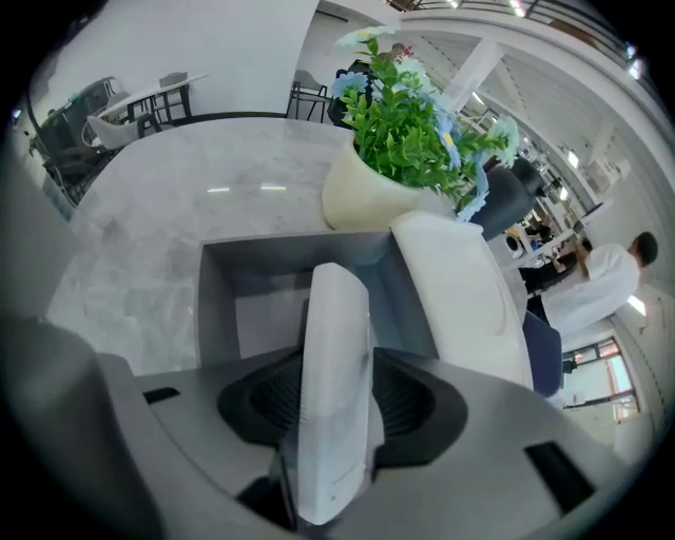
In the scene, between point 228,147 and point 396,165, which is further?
point 228,147

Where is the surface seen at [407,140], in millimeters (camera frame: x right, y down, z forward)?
(51, -100, 97)

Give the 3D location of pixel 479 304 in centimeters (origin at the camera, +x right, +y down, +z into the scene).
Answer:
(12.6, 3.1, 11.7)

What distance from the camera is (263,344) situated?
0.119 m

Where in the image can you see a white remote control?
(338, 316)

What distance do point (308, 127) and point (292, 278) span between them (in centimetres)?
39.5

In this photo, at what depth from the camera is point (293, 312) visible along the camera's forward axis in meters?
0.137

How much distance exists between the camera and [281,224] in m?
0.177

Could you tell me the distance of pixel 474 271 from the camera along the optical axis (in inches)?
5.17

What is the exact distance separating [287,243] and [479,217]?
1.411 ft

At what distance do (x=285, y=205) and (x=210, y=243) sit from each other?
0.127 m

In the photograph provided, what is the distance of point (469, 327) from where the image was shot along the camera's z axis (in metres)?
0.104

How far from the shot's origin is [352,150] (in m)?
0.139

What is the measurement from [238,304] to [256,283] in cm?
2.5

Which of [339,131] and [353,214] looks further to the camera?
[339,131]

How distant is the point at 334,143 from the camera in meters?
0.301

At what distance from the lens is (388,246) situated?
0.143 meters

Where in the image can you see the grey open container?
(216, 305)

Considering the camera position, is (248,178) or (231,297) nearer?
(231,297)
